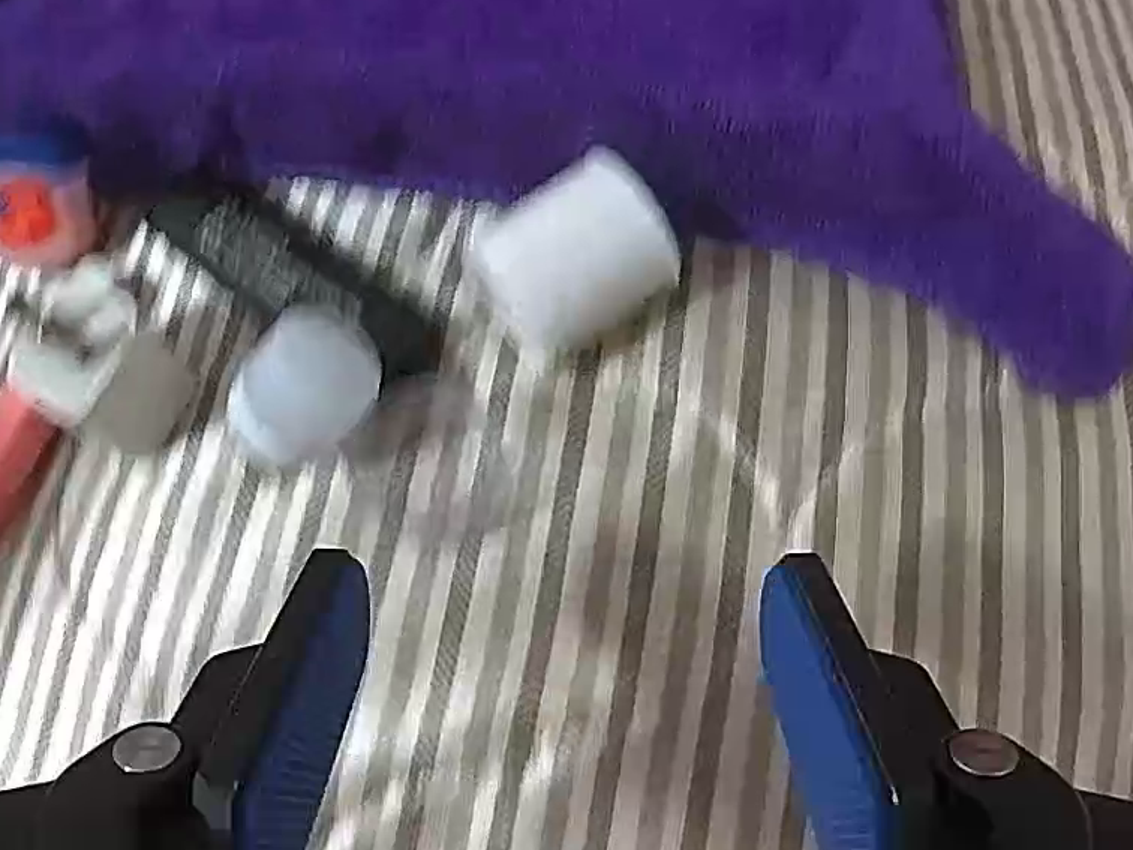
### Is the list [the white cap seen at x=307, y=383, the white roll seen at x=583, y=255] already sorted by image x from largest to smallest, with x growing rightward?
no

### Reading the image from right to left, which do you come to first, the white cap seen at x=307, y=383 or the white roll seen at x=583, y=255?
the white roll

